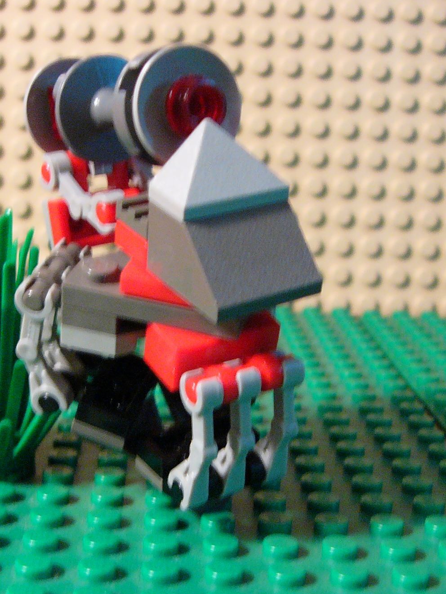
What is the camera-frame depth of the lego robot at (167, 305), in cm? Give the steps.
Edge pixels: (208, 50), (182, 507)
Physical size across the view ~ 7.2 cm
Size in the image = sqrt((208 - 182)**2 + (507 - 50)**2) = 458 px
Focal length ~ 1080 px
Distance = focal length * physical size / size in the image = 1080 * 7.2 / 458 = 17.0 cm
